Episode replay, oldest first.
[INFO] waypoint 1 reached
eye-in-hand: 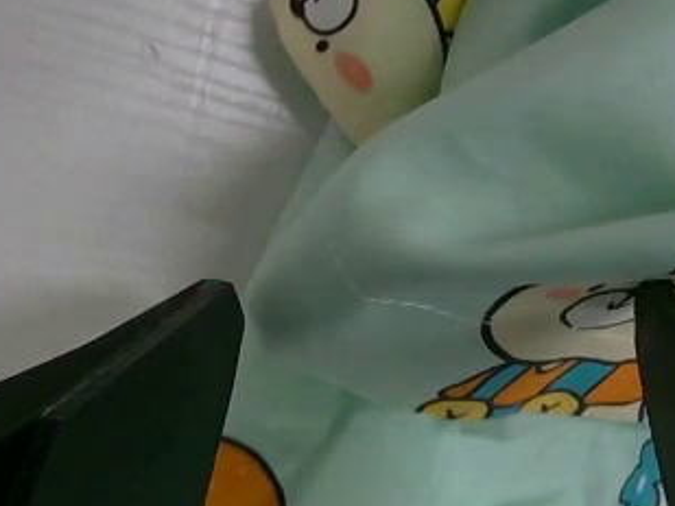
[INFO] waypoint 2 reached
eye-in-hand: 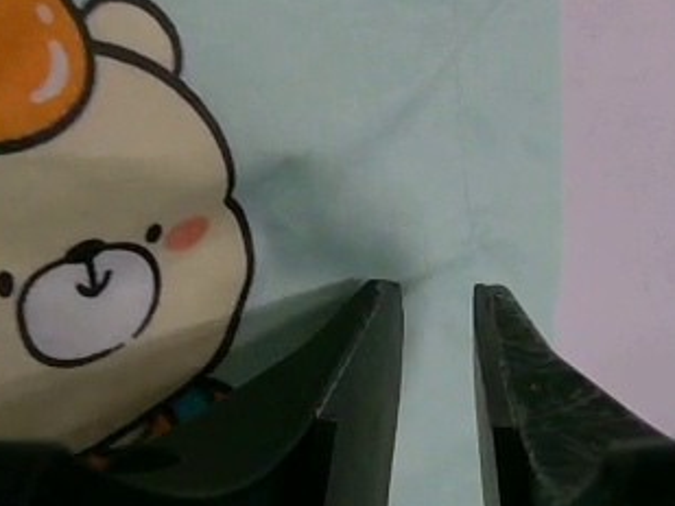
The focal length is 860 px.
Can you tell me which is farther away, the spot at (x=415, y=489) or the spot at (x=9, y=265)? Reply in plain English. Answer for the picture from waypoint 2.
The spot at (x=415, y=489), I'd say.
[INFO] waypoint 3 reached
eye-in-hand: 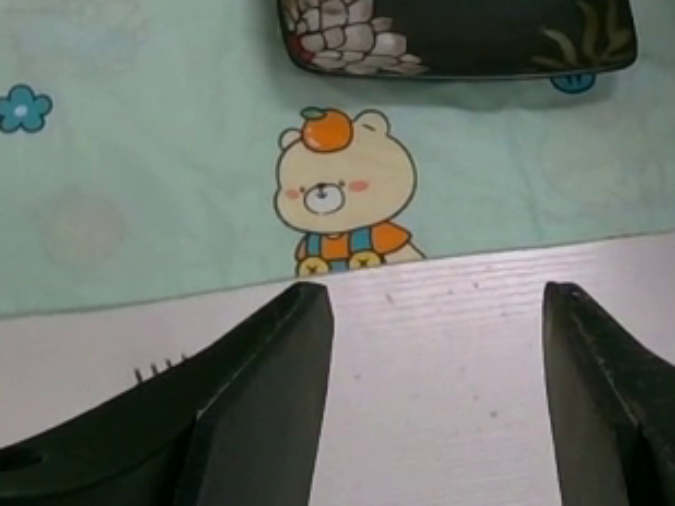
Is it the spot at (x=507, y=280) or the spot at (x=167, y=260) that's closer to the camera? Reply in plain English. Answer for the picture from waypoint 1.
The spot at (x=507, y=280) sits closer.
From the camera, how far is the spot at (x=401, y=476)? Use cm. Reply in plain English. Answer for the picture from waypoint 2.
The spot at (x=401, y=476) sits about 16.8 centimetres away.
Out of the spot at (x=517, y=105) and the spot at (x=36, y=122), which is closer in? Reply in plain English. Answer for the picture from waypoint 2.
Pretty sure it's the spot at (x=36, y=122).
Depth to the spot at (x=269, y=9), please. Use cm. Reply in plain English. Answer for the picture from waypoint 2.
Roughly 12.5 centimetres.
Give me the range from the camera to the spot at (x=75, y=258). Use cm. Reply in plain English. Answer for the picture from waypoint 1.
18.4 centimetres, roughly.
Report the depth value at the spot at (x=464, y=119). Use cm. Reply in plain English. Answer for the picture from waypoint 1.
Somewhere near 13.3 centimetres.
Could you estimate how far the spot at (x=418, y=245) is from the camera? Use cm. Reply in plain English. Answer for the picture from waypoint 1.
13.2 centimetres or so.
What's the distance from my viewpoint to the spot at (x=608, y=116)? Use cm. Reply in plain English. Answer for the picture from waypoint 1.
I'd estimate 12.7 centimetres.
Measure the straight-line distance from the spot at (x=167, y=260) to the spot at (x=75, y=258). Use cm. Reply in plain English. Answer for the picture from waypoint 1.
They're about 1.8 centimetres apart.
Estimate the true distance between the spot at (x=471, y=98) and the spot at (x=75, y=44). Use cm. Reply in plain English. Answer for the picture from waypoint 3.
~19.9 centimetres
